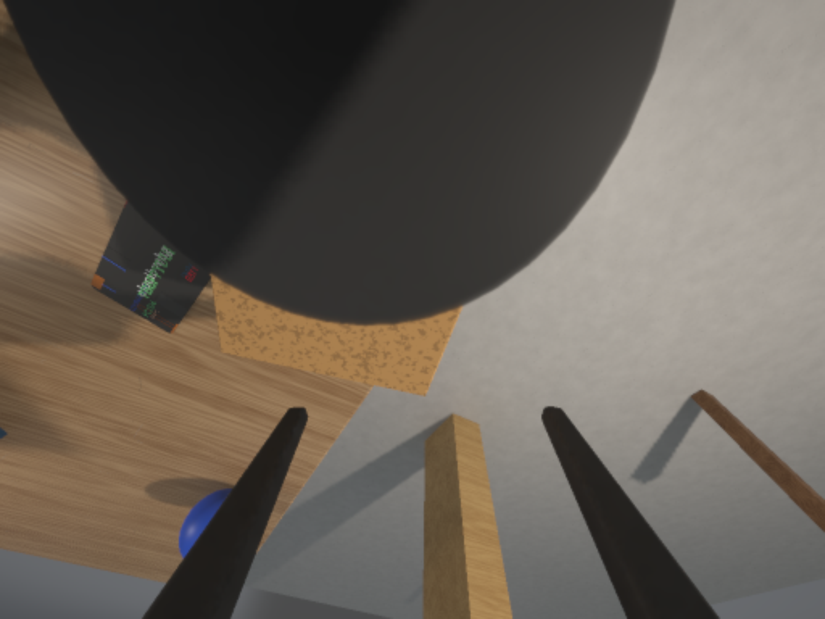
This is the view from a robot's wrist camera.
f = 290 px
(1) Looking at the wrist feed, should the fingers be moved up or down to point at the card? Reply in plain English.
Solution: It has to go up to point at the card.
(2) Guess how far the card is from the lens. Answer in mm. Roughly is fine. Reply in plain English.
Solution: Around 181 millimetres.
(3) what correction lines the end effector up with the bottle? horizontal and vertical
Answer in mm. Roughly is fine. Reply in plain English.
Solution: Move the gripper 7 millimetres to the left and 103 millimetres up.
